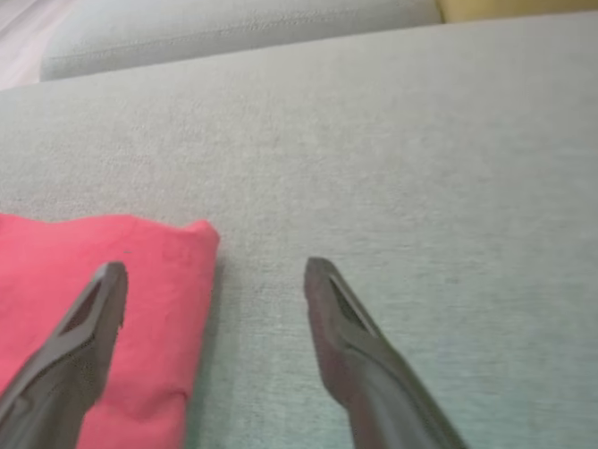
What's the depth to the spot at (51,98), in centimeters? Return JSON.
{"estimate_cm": 37.0}
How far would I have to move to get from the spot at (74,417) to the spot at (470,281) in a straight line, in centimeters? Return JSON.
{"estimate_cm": 16.5}
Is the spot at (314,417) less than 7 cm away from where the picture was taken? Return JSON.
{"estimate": false}
